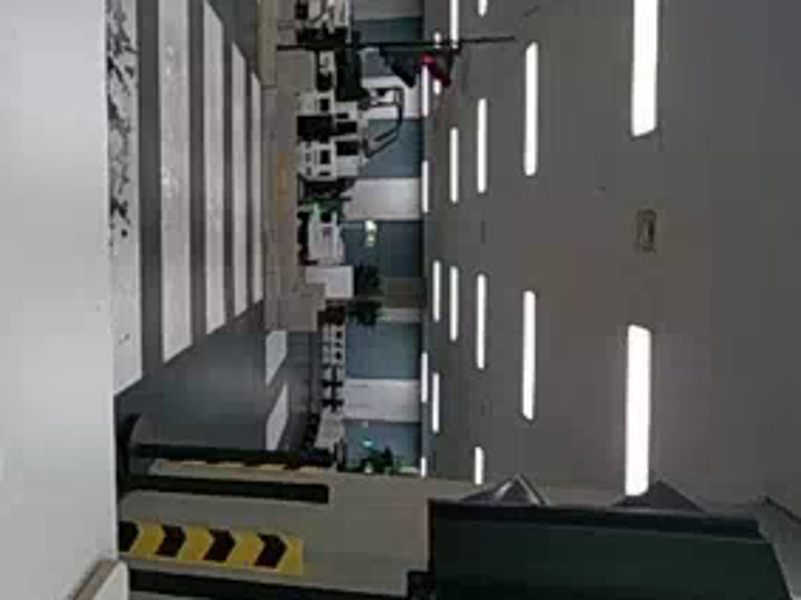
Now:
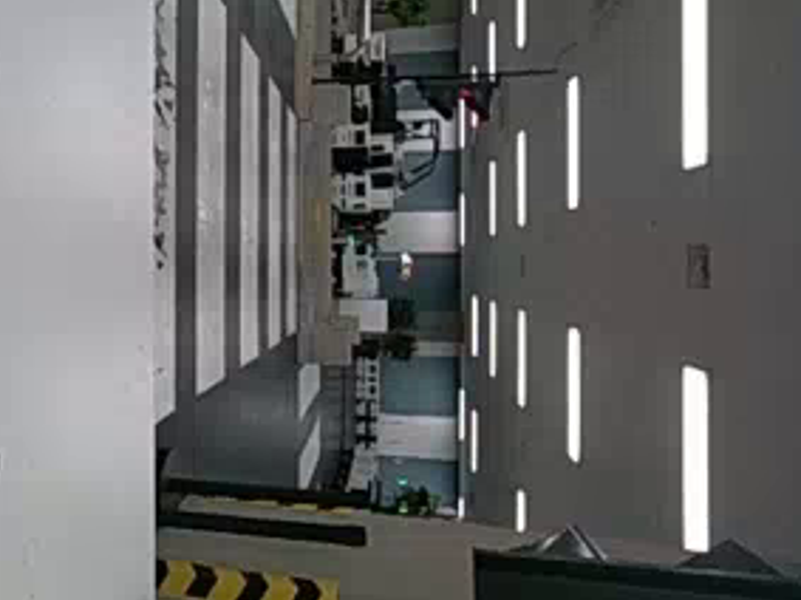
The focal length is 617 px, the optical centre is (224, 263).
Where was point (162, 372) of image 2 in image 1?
[128, 339]
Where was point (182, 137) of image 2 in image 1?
[144, 103]
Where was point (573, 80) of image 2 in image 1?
[532, 46]
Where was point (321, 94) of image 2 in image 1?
[285, 61]
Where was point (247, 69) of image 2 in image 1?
[210, 35]
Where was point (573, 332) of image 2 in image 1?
[529, 297]
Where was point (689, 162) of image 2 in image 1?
[638, 129]
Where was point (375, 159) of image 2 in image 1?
[339, 127]
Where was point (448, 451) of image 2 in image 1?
[411, 413]
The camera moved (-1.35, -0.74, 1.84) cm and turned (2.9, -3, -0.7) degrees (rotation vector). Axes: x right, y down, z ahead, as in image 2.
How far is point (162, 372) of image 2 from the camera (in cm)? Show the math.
In image 1: (128, 339)
Lens distortion: small
With the camera's turn undone = (128, 339) rotated by (-2.9, 3, 0.7) degrees = (159, 369)
Shift in x = 159 - 162 = -3 px, too small to triangulate
Depth by eye ≈ 270.9 cm
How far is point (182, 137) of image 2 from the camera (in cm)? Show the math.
In image 1: (144, 103)
Lens distortion: small
With the camera's turn undone = (144, 103) rotated by (-2.9, 3, 0.7) degrees = (179, 136)
Shift in x = 179 - 182 = -3 px, too small to triangulate
Depth by eye ≈ 296.1 cm
